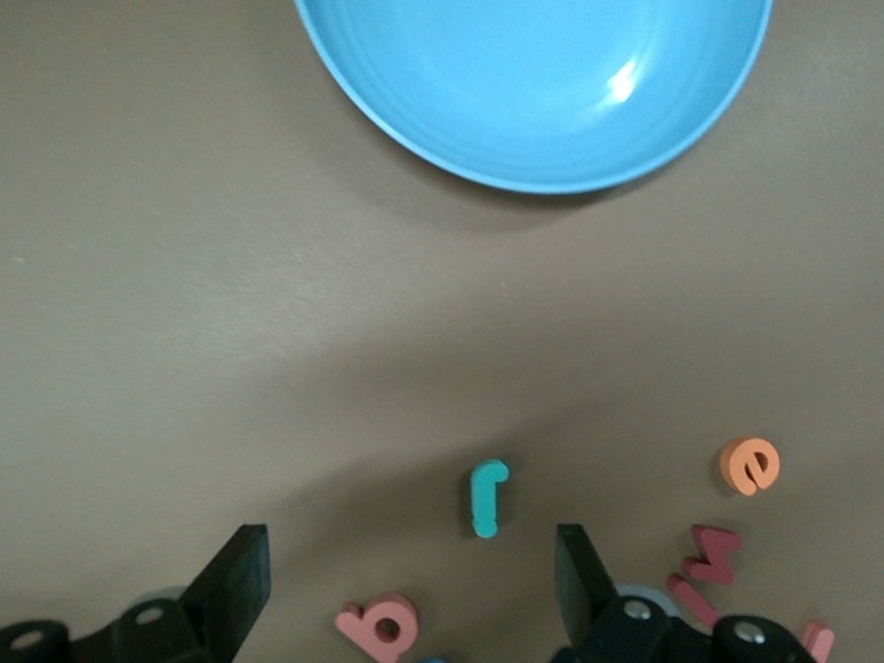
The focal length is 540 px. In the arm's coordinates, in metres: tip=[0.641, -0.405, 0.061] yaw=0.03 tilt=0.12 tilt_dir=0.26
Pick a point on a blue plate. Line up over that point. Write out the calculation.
Blue plate: at (522, 95)
Going straight down, the gripper lands at: (404, 469)
Offset right in the picture ≈ 0.058 m
Offset up in the picture ≈ 0.164 m
Picture right, in the arm's axes = (cos(yaw), sin(yaw)) = (cos(0.03), sin(0.03)) = (1.000, 0.030)
Picture up, in the arm's axes = (-sin(yaw), cos(yaw)) = (-0.030, 1.000)
Move = offset right × picture right + offset up × picture up = 0.058 × (1.000, 0.030) + 0.164 × (-0.030, 1.000) = (0.053, 0.166) m
New position = tip + move = (0.641, -0.405) + (0.053, 0.166) = (0.694, -0.239) m
Length of the move = √(0.053² + 0.166²) = 0.174 m
Already lined up (within 0.02 m)? 0.174 ≥ 0.02, so no
